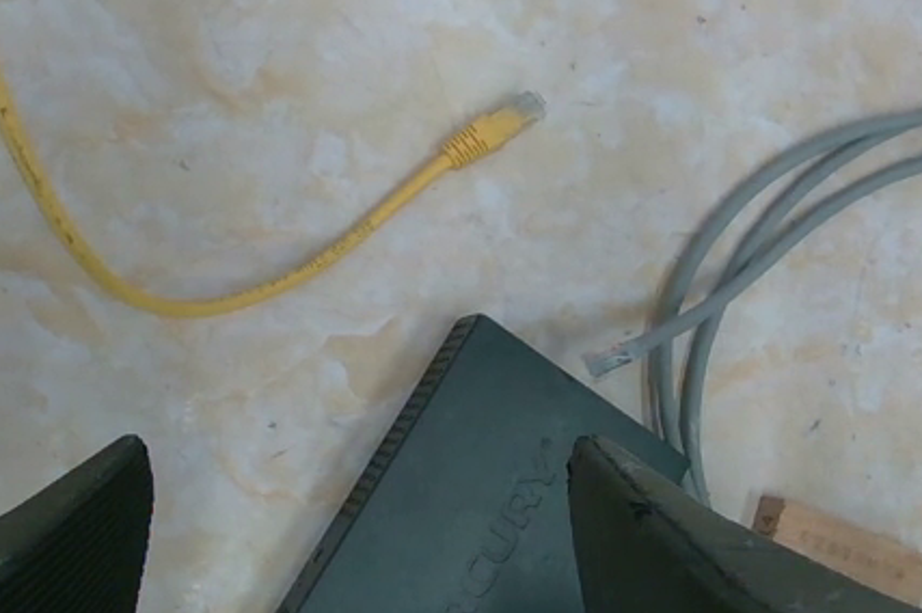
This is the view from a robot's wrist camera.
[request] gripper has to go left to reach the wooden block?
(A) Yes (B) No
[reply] (B)
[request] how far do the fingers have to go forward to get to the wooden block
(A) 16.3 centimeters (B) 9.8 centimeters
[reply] (B)
